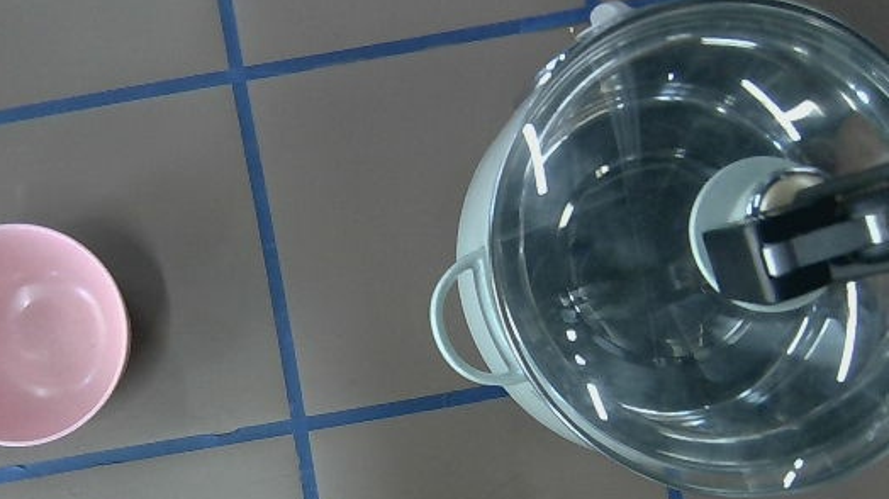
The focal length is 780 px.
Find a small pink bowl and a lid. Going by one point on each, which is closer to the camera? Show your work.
Small pink bowl: pixel (16, 328), depth: about 52.0 cm
Lid: pixel (664, 128), depth: about 45.6 cm
Compare the depths: 45.6 < 52.0
Closer: lid
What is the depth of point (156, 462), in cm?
52.8
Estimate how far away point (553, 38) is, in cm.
52.6
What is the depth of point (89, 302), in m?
0.518
